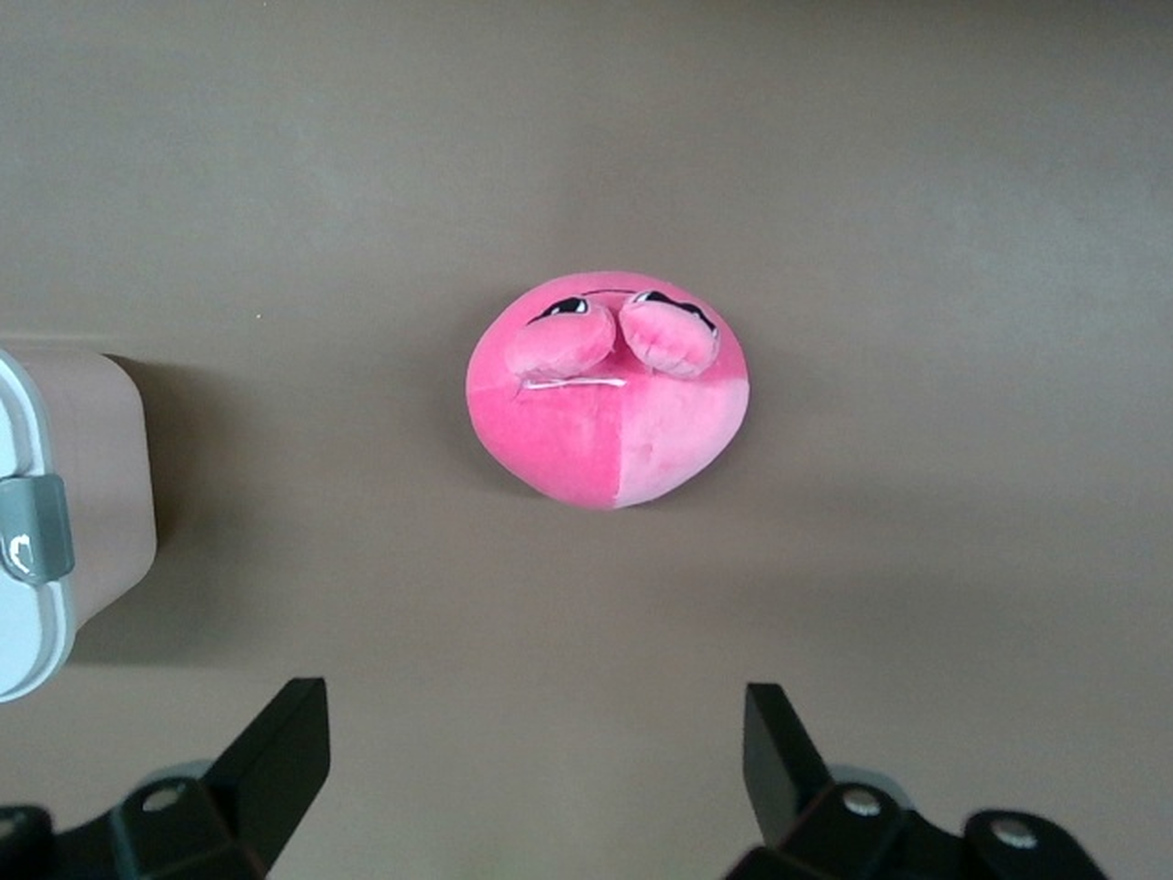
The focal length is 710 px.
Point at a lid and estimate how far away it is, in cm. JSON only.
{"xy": [33, 517], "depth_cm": 41.0}
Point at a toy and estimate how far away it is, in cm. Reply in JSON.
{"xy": [609, 384], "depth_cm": 40.2}
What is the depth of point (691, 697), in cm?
59.6
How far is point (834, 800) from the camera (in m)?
0.106
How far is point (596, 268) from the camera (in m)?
0.529
